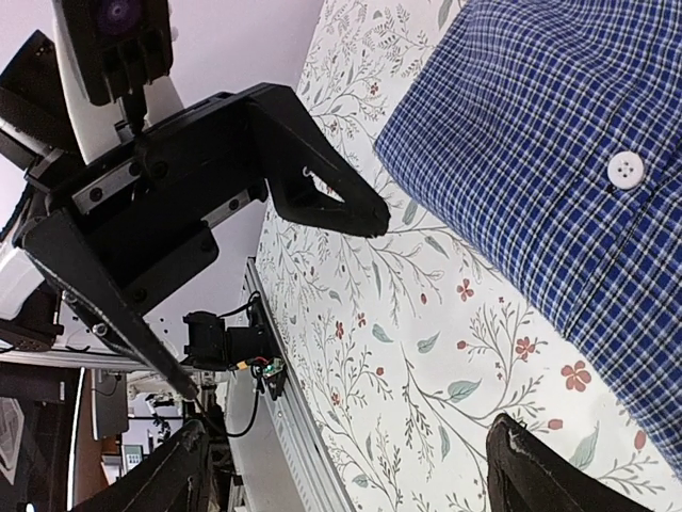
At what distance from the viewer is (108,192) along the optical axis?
12.6 centimetres

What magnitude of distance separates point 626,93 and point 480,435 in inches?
7.94

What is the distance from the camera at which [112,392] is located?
2.950 ft

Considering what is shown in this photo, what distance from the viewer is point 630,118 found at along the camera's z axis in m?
0.089

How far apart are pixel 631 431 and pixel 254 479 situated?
0.756m

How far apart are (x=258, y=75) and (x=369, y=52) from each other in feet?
0.914

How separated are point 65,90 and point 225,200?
91mm

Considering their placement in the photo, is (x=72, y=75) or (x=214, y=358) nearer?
(x=72, y=75)

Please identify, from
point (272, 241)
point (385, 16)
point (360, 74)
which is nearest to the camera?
point (385, 16)

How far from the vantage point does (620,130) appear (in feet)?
0.297

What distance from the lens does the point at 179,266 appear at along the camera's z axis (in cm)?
15.5

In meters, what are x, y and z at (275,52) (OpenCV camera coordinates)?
(-0.115, -0.342, 0.548)

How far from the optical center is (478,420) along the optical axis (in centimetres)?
20.2

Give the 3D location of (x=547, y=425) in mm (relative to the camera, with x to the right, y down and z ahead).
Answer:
(109, 92, 159)

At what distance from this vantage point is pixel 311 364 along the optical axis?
43.0cm

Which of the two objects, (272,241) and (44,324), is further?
(272,241)

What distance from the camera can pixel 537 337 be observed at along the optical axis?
0.174m
